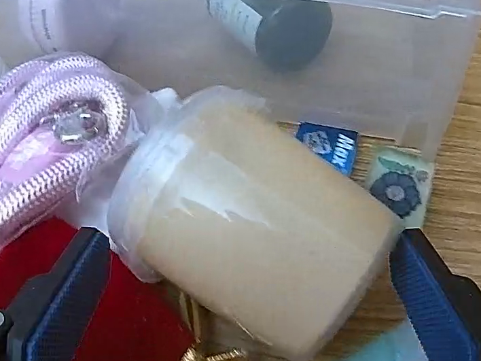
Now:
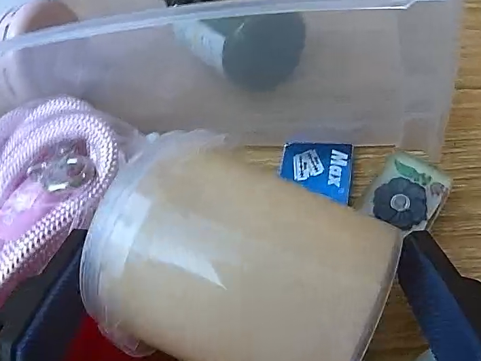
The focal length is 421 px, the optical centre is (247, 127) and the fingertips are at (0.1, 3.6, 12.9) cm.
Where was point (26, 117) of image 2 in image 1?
[43, 68]
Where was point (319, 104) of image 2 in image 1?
[332, 91]
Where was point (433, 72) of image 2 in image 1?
[441, 81]
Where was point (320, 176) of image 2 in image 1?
[326, 155]
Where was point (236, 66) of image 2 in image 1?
[267, 42]
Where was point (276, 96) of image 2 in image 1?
[294, 77]
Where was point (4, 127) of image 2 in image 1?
[21, 75]
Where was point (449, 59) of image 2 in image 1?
[458, 72]
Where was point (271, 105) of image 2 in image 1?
[288, 85]
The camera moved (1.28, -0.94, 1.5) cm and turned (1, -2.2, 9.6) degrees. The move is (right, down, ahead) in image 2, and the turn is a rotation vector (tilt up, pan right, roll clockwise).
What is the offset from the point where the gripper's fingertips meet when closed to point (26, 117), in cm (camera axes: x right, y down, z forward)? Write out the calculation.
Match in image 1: (43, 68)
Lens distortion: too large to triangulate
Depth by eye ≈ 15.8 cm
Right of the camera ≈ -9.2 cm
Down from the camera ≈ -0.4 cm
From the fingertips = (right, down, depth) - fingertips = (-9.2, -0.4, 15.8) - (0.1, 3.6, 12.9) = (-9.3, -4.0, 2.9) cm
Between the fingers? no
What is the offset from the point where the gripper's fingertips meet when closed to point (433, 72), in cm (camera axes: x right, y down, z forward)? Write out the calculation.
Match in image 1: (441, 81)
Lens distortion: too large to triangulate
Depth by eye ≈ 11.8 cm
Right of the camera ≈ 5.7 cm
Down from the camera ≈ -1.7 cm
From the fingertips = (right, down, depth) - fingertips = (5.7, -1.7, 11.8) - (0.1, 3.6, 12.9) = (5.6, -5.3, -1.1) cm
Between the fingers? no
